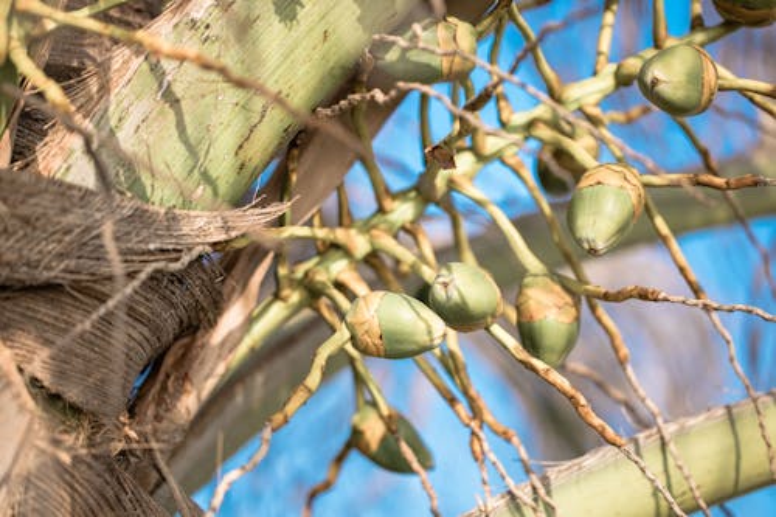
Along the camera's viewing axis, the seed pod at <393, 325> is 92.6cm out.
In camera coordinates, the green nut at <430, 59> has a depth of 95.3cm.
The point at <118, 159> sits 90.4cm from the camera.
